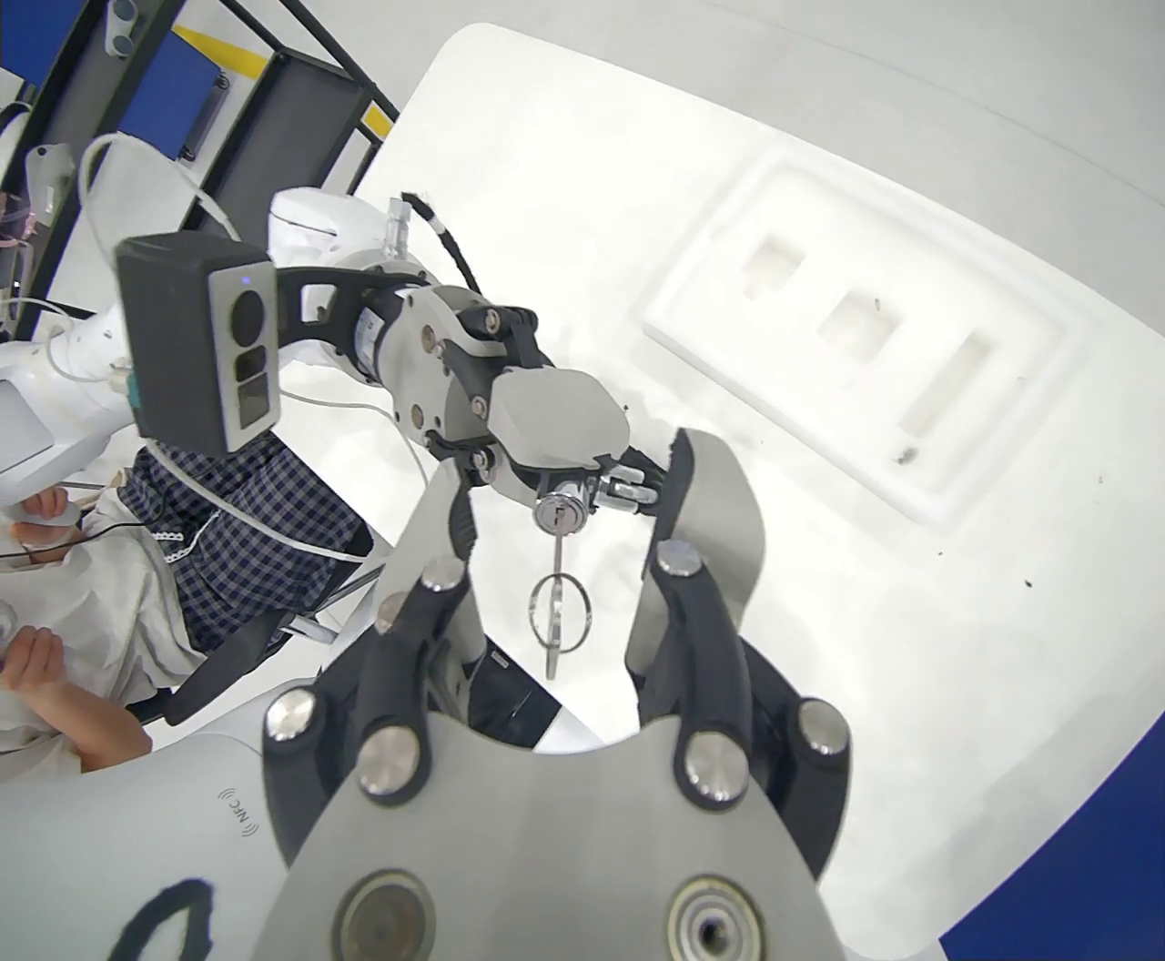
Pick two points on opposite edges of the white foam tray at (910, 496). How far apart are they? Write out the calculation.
Physical span ≈ 23.6 cm
Edges: (793, 435), (948, 212)
Span in pixels = sqrt((948 - 793)^2 + (435 - 212)^2) = 272 px
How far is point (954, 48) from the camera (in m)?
0.891
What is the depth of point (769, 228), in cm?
38.5
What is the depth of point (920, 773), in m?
0.354
